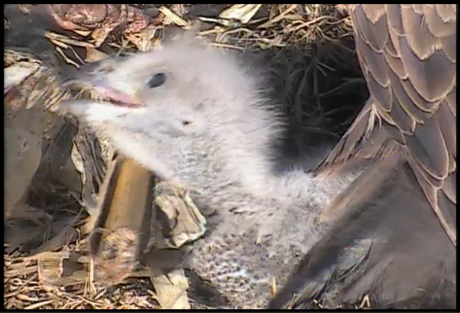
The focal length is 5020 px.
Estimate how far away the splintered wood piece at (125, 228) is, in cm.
288.5
